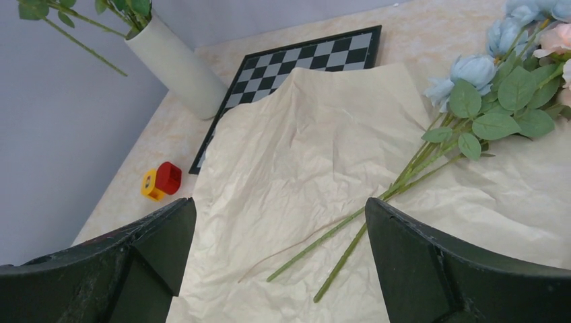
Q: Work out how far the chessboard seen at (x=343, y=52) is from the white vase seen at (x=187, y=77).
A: roughly 0.303 metres
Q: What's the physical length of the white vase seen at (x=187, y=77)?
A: roughly 0.201 metres
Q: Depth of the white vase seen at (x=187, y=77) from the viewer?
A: roughly 0.571 metres
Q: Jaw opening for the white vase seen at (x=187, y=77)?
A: roughly 0.086 metres
